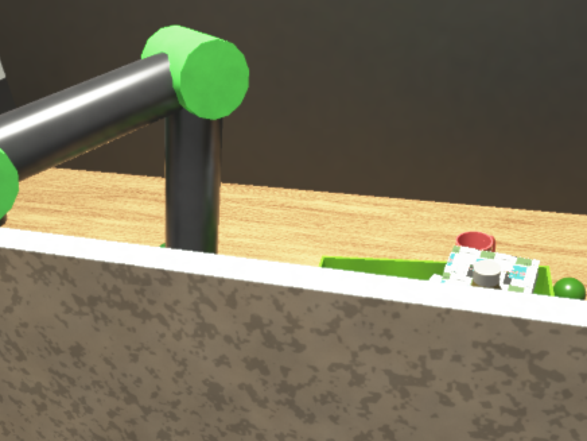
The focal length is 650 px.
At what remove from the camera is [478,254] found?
1047mm

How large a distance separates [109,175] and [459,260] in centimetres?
105.9

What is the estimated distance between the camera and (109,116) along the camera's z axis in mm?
853

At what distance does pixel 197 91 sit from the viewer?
0.890 metres

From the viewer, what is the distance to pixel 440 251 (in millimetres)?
1302

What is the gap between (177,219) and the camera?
99.0 centimetres

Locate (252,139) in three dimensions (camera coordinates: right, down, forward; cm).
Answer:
(-9.6, -19.1, 156.8)

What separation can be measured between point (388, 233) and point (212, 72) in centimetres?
62.0

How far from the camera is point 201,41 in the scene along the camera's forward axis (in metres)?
0.876

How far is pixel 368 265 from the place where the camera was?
1.177 metres

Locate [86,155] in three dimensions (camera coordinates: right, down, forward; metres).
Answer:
(-0.549, -0.170, 1.779)

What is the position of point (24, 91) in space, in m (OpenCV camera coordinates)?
(-0.691, -0.332, 1.739)

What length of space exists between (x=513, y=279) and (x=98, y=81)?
0.665 metres

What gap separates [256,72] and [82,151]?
2.248 ft

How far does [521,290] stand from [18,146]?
0.729 metres

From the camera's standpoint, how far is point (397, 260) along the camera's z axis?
1.158 metres

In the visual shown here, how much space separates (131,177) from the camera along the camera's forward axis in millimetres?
1745
